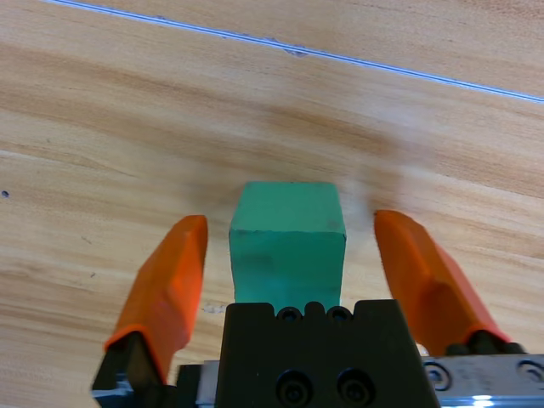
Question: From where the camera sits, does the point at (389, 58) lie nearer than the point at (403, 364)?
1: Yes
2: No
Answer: 2: No

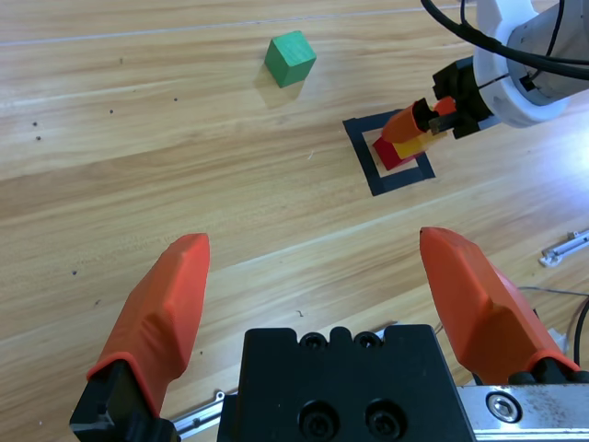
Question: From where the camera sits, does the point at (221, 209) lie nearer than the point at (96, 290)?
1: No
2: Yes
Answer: 1: No

